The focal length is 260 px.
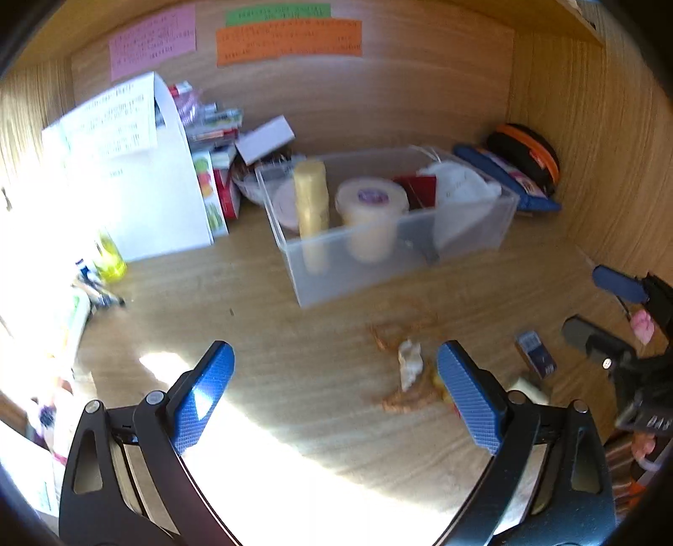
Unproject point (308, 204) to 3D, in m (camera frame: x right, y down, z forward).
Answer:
(-0.021, -0.050, 0.188)

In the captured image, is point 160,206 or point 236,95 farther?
point 236,95

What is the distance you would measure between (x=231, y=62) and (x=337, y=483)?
1.526ft

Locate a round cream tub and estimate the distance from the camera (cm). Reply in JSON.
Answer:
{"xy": [372, 206], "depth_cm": 21.9}

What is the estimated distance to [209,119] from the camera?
243 millimetres

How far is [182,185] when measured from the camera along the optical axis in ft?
0.79

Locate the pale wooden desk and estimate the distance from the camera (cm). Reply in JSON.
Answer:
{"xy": [269, 303], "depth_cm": 22.5}

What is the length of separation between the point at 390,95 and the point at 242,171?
261mm

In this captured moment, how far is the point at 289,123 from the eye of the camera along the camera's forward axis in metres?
0.34

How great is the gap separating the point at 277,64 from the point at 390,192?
10.12 inches

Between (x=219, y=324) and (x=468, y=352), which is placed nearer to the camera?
(x=468, y=352)

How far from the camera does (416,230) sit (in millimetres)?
203

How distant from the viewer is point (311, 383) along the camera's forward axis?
171 mm

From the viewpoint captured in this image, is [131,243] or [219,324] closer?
[219,324]

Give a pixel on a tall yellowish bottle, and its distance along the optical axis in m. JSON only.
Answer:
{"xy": [312, 198], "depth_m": 0.187}

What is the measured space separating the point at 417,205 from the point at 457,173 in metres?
0.07

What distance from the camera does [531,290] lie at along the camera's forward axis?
0.23m

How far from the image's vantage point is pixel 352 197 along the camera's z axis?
23.0 centimetres

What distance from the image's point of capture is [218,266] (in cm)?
26.2

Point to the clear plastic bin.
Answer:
(391, 252)

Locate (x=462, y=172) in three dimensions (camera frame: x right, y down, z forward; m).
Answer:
(0.148, -0.115, 0.261)
